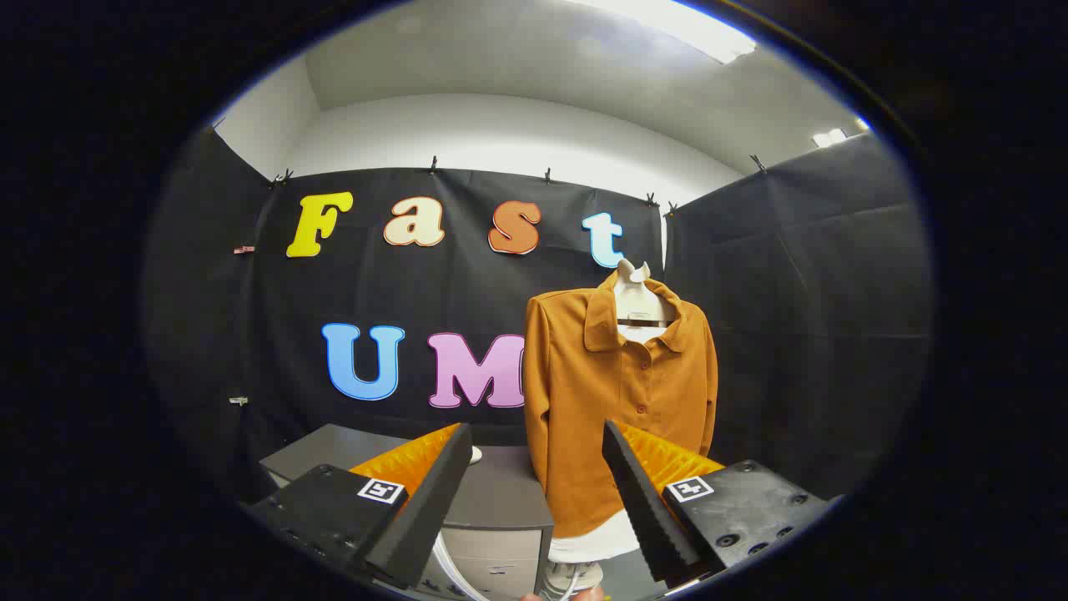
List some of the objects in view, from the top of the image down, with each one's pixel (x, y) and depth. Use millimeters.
white clothes hanger: [642, 315], 517 mm
blue letter U: [340, 338], 792 mm
pink letter M: [501, 365], 961 mm
orange collared shirt: [579, 373], 461 mm

